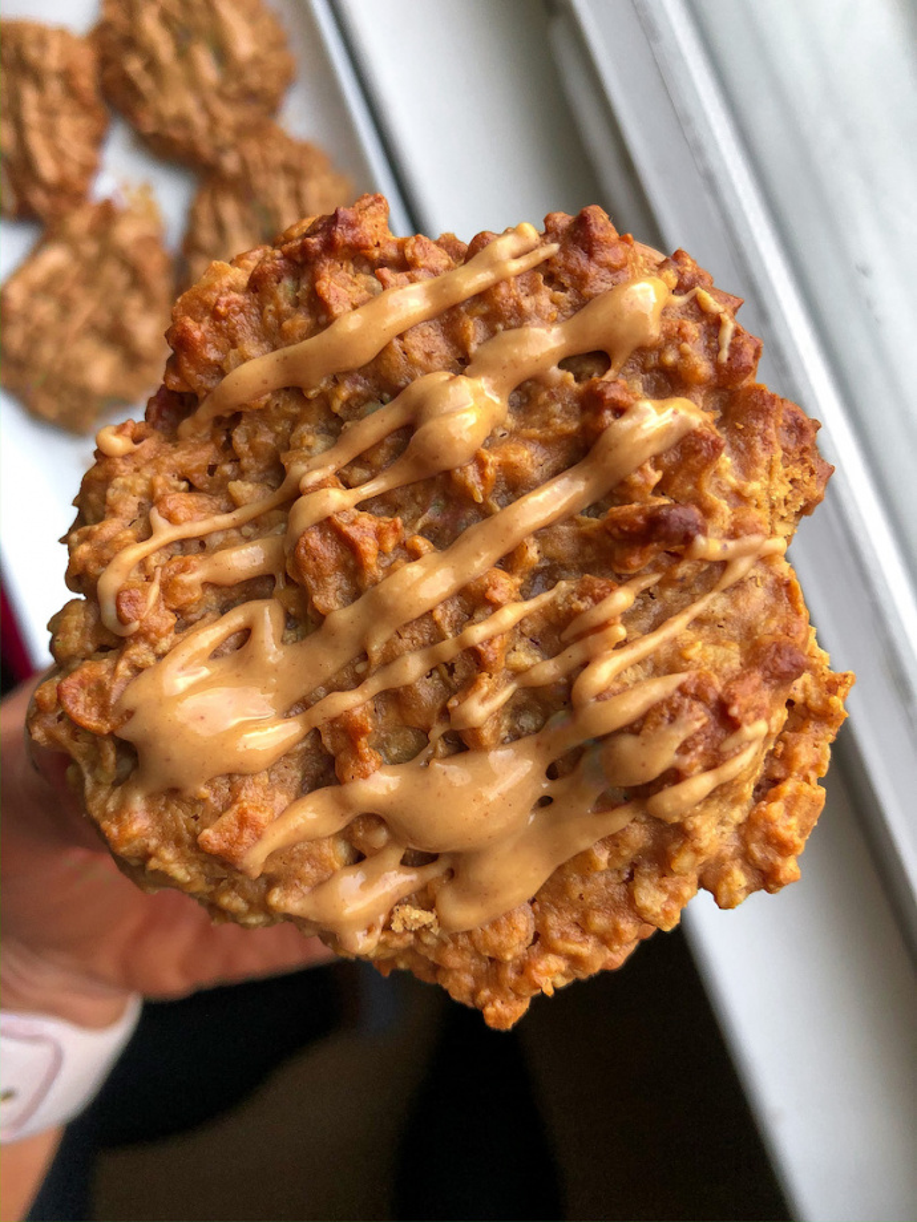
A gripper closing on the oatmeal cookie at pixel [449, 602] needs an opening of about 0.085 m.
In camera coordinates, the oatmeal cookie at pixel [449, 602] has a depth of 0.128 m.
